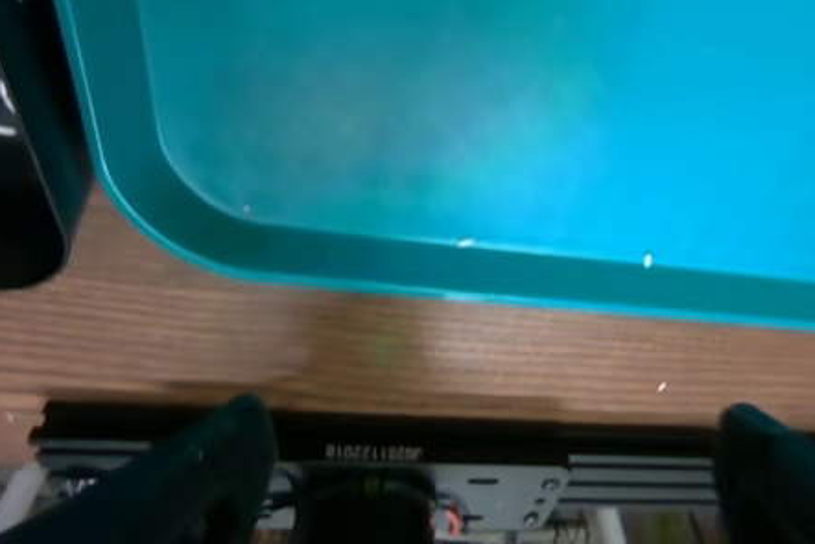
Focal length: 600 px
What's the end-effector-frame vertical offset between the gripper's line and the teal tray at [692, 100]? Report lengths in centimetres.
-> up: 1.9 centimeters
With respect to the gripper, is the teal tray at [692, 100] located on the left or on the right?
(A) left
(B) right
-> (B)
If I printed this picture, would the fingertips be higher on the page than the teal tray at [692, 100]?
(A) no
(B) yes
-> (A)
